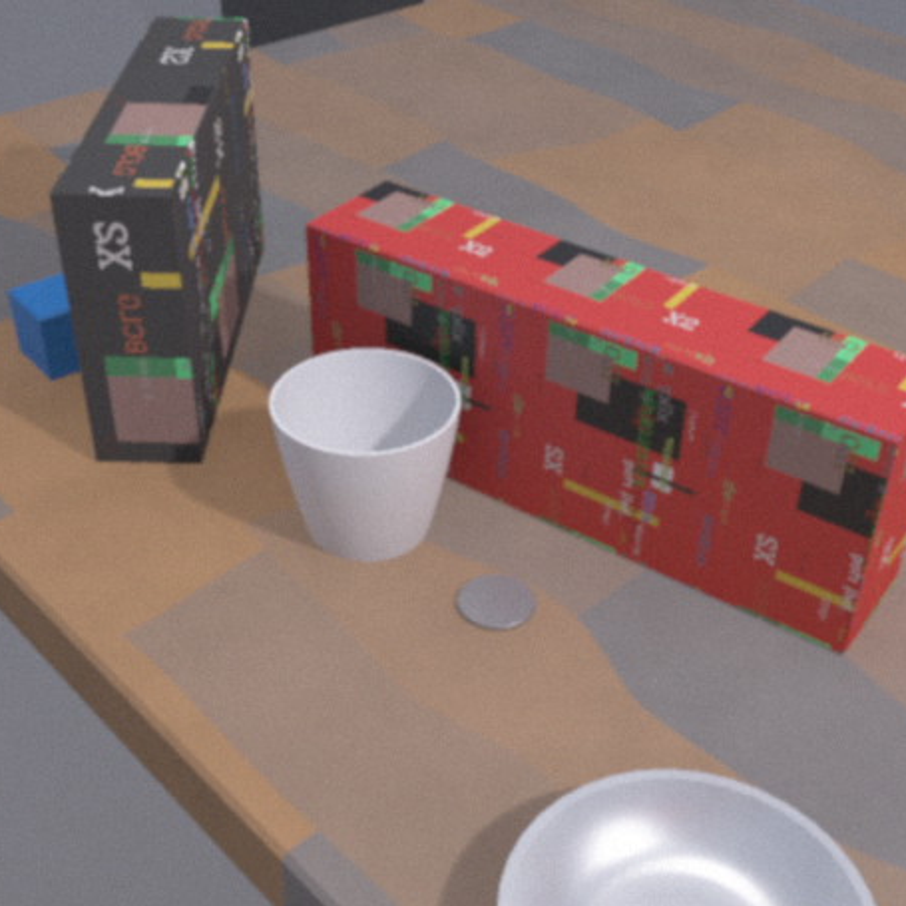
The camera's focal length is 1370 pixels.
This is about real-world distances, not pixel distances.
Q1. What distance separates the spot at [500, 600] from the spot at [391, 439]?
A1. approx. 7.4 cm

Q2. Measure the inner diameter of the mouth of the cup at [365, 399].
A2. approx. 5.7 cm

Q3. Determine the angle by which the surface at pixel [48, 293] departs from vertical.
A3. approx. 90 degrees

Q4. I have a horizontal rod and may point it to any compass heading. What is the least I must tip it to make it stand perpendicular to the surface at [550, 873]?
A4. approx. 45 degrees

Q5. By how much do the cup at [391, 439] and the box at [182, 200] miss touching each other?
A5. approx. 3.8 cm

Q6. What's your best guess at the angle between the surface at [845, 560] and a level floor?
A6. approx. 90 degrees

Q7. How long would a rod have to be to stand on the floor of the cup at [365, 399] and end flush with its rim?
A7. approx. 4.6 cm

